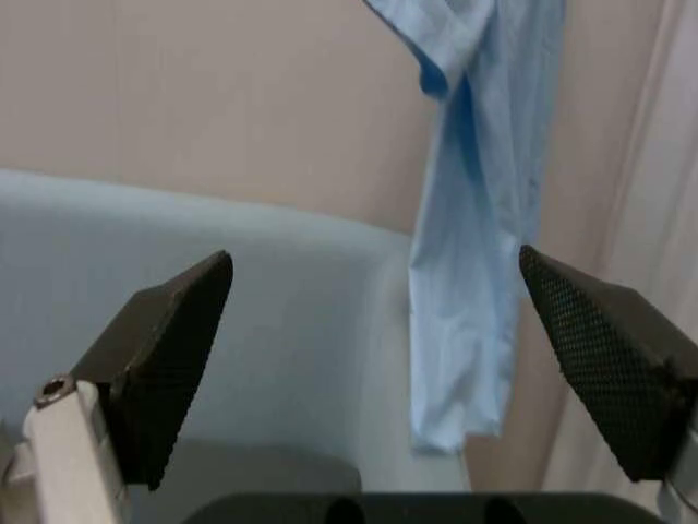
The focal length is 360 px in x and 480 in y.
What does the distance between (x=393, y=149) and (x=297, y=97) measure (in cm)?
21.7

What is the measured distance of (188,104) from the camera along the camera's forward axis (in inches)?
28.44

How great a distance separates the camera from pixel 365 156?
30.12 inches

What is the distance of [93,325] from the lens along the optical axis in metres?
0.683

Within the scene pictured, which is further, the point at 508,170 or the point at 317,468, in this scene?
the point at 317,468

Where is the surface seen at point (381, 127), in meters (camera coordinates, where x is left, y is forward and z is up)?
(-0.075, 0.752, 0.219)

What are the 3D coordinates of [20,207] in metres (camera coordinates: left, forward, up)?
(0.586, 0.629, 0.077)

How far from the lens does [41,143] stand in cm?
72.5

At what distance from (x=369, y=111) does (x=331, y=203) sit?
16.7cm

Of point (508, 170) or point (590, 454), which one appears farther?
point (590, 454)

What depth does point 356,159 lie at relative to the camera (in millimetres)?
766

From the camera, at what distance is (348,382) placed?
0.747 m

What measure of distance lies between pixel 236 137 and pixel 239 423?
17.97 inches

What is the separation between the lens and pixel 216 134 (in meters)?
0.740

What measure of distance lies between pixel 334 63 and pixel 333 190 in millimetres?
194

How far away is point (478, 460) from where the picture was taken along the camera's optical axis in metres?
0.926

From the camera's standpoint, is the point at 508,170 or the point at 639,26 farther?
the point at 639,26

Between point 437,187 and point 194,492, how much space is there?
0.611 m

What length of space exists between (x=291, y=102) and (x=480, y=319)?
49.4cm

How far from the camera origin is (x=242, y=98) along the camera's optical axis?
2.380ft

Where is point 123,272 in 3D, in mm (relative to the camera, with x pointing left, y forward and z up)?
(421, 665, -11)
